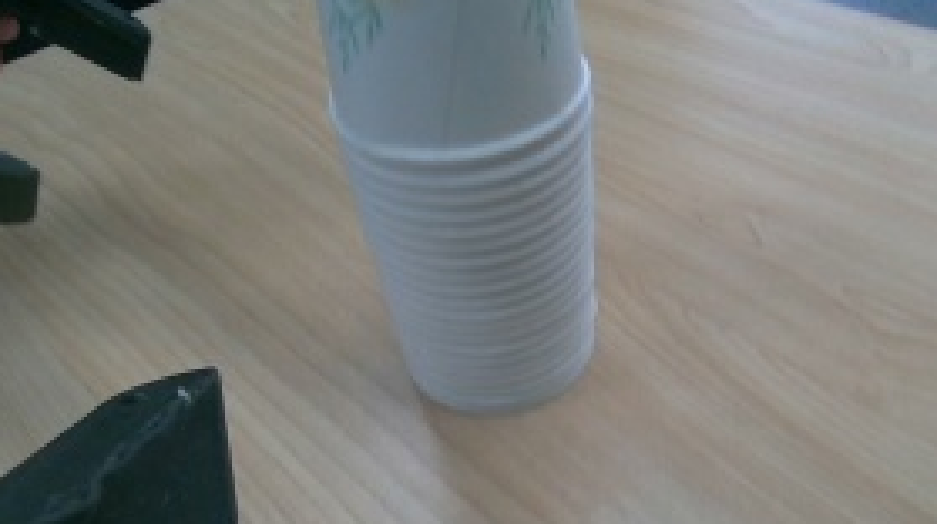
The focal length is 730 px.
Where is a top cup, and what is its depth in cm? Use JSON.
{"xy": [448, 18], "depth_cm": 15.6}
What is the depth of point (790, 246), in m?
0.299
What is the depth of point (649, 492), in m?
0.230
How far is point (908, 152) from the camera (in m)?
0.334
